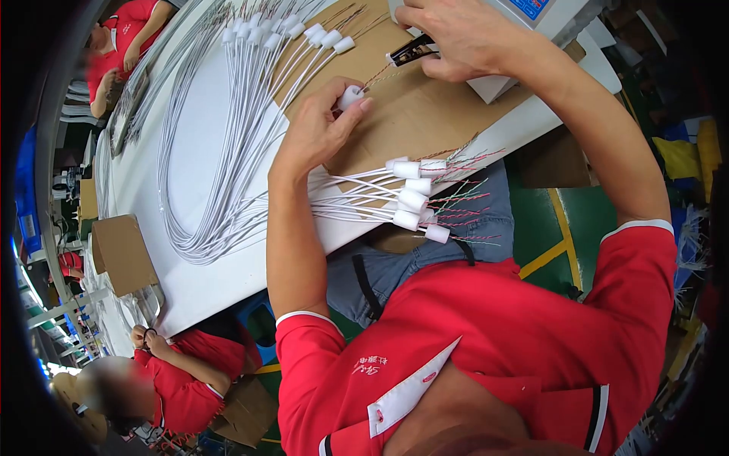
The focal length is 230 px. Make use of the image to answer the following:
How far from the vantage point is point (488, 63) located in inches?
6.10

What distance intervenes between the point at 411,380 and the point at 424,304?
0.581 ft

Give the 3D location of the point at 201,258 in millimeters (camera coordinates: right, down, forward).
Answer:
(-375, 78, 409)

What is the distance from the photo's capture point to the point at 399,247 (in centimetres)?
62.6

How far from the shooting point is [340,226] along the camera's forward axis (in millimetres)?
354

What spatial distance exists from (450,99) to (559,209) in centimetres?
107.5

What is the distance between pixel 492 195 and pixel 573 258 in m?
1.02

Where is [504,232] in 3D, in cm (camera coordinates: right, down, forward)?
(27.8, 1.9, 43.5)

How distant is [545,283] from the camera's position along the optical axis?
98.6cm

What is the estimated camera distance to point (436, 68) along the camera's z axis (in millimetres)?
196

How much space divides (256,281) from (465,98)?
0.48m

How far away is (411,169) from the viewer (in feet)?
0.94

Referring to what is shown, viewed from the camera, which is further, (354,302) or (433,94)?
(354,302)

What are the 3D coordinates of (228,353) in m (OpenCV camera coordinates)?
(-0.577, 0.520, 0.695)

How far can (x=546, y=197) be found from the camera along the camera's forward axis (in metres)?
0.92

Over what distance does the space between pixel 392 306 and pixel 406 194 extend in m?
0.24

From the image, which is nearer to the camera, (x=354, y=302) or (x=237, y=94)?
(x=237, y=94)

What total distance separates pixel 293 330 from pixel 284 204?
0.566ft

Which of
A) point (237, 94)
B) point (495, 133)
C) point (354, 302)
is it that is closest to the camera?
point (495, 133)

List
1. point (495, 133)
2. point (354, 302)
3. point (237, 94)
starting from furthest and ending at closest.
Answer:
point (354, 302) → point (237, 94) → point (495, 133)

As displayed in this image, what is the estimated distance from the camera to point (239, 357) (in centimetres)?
74.2

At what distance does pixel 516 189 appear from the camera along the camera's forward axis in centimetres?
94.7

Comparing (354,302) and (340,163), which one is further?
(354,302)
